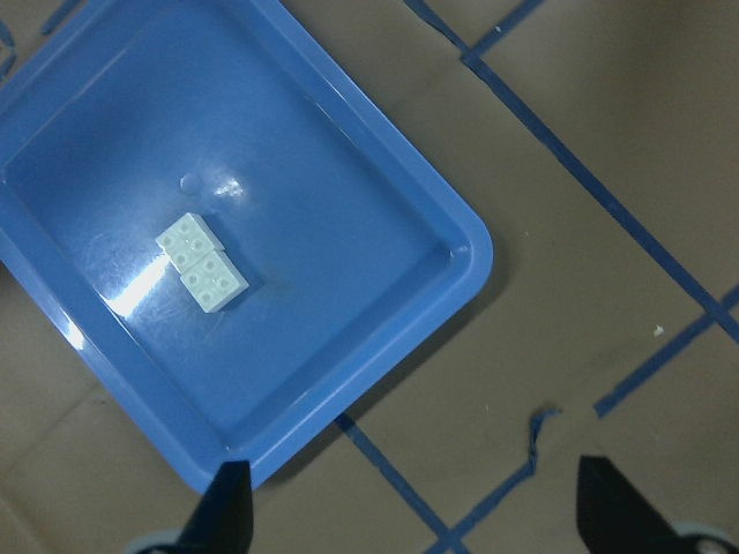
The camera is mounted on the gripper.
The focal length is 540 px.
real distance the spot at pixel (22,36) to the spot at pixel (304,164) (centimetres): 25.3
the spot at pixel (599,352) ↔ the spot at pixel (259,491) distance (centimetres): 26.1
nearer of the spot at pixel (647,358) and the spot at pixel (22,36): spot at pixel (647,358)
